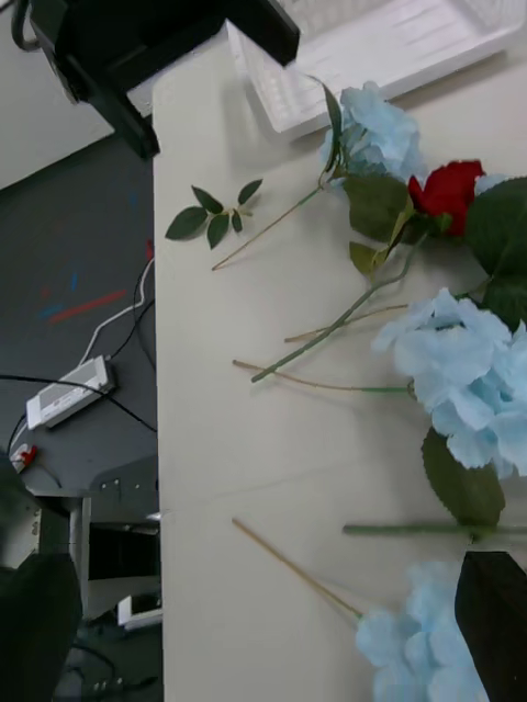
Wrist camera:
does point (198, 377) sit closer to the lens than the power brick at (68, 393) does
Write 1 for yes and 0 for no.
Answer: 1
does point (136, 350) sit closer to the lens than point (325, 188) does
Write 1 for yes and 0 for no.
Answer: 0
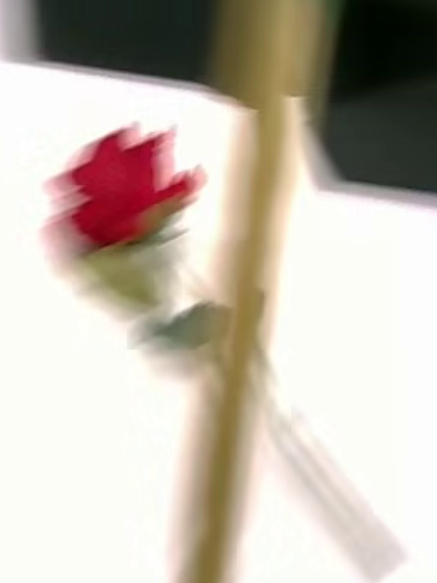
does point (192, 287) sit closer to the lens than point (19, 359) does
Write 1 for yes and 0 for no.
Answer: 0
